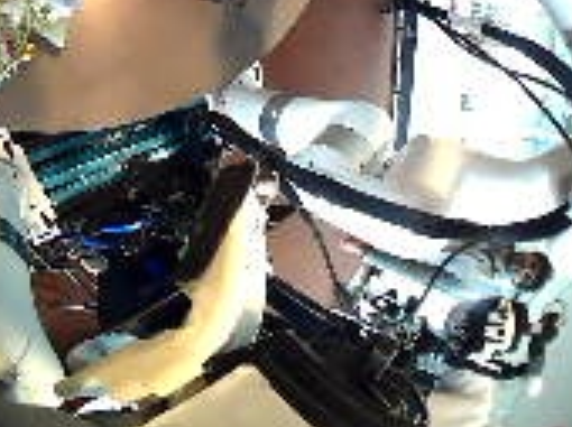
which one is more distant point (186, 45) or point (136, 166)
Point (136, 166).

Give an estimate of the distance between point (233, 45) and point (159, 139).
20.9 cm.

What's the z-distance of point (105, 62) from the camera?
22.9 cm.

